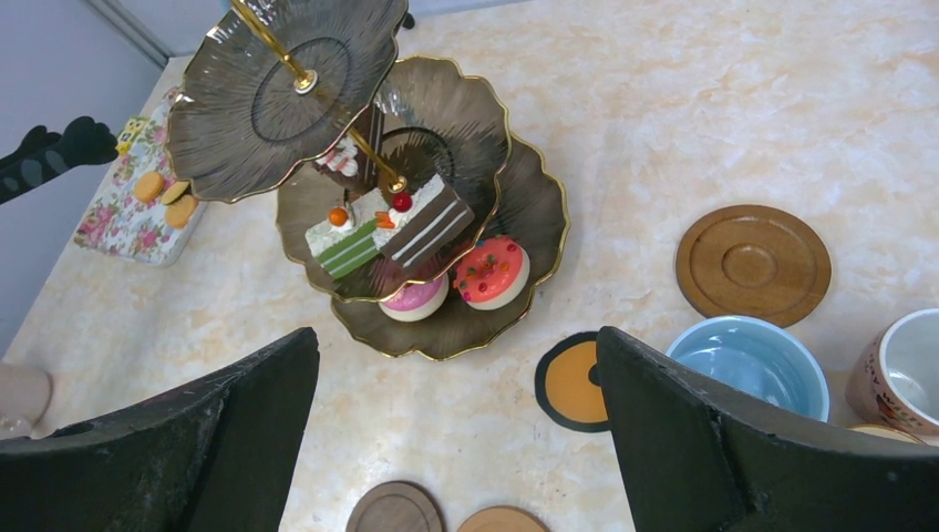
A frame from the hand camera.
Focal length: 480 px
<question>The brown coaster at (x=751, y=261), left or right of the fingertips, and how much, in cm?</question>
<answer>Maybe 23.3 centimetres right.</answer>
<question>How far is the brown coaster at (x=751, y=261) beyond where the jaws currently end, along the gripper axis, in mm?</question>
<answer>Still 173 millimetres.</answer>
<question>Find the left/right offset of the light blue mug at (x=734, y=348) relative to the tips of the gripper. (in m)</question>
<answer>Maybe 0.196 metres right.</answer>
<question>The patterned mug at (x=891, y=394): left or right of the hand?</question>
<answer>Confirmed: right.</answer>
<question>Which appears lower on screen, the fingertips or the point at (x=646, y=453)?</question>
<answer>In the picture, the point at (x=646, y=453) appears lower than the fingertips.</answer>
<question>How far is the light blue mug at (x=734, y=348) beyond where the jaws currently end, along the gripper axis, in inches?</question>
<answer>3.8 inches or so.</answer>
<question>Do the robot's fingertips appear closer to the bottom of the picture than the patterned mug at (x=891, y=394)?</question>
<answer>No.</answer>
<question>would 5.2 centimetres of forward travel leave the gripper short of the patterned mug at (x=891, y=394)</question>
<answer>no</answer>
